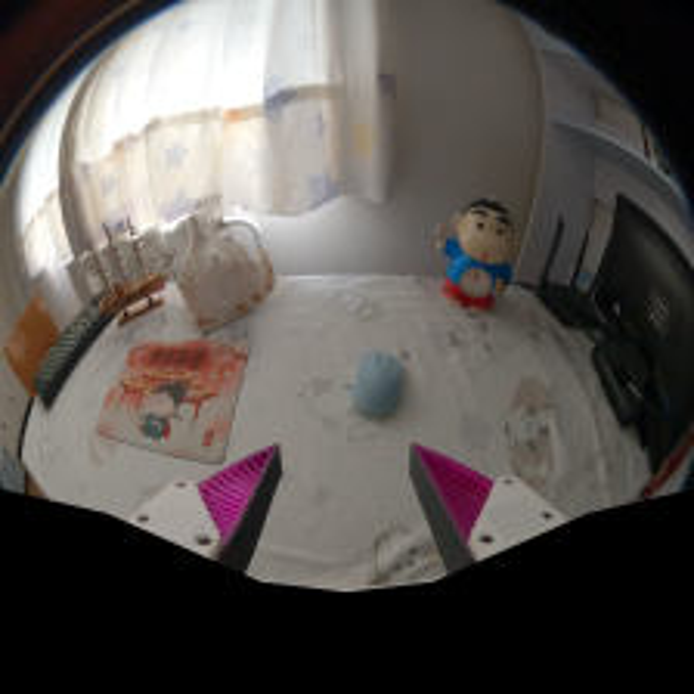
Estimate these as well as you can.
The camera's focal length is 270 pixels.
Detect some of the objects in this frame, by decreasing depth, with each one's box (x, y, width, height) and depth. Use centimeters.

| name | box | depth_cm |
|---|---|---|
| black router | [536, 217, 68, 111] | 48.5 |
| cartoon boy figurine | [437, 198, 77, 112] | 44.6 |
| wooden model ship | [93, 220, 84, 105] | 41.5 |
| light blue computer mouse | [353, 350, 50, 68] | 34.0 |
| red mouse pad | [96, 341, 152, 121] | 33.3 |
| cartoon boy figurine | [139, 381, 47, 59] | 32.7 |

